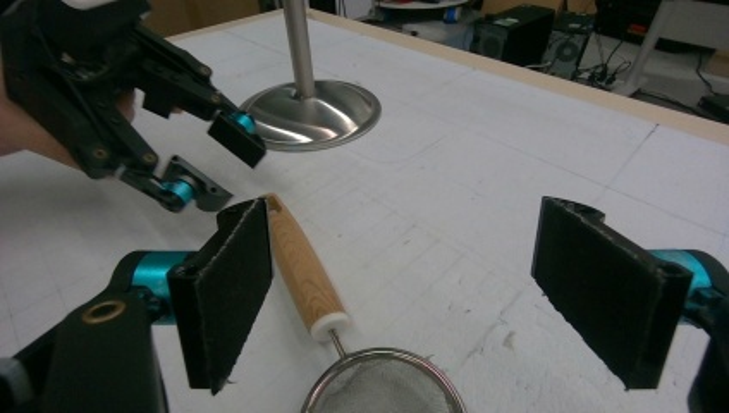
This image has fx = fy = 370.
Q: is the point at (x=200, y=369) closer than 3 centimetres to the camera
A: No
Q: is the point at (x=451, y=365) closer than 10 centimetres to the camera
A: No
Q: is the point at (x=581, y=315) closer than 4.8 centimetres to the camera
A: No
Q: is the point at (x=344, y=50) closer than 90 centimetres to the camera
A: Yes
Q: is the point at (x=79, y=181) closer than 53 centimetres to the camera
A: Yes
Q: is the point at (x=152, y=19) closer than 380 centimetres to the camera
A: Yes
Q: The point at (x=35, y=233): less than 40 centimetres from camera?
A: Yes
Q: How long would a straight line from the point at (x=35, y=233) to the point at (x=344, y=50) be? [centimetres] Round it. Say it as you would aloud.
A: Forty centimetres
